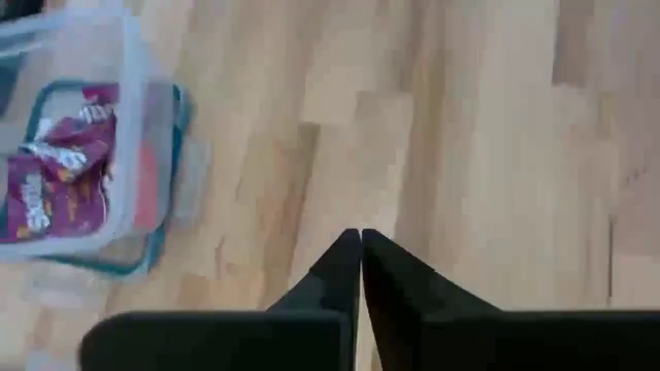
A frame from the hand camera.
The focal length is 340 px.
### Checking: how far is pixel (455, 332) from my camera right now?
~4.6 centimeters

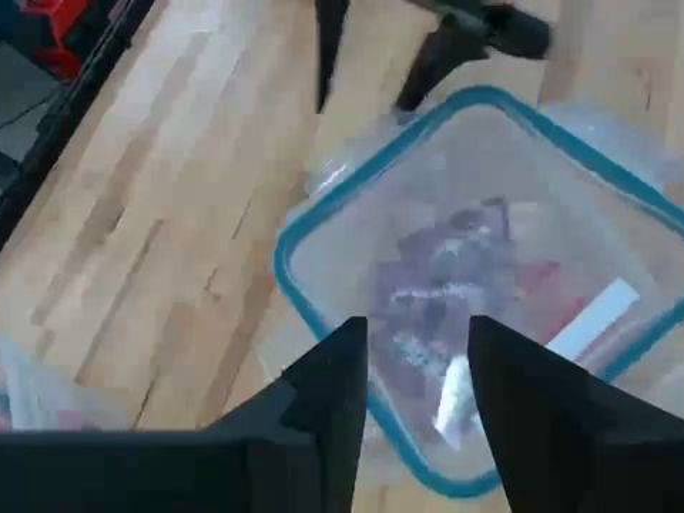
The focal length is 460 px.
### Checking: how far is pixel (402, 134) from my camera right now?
~32.2 centimeters

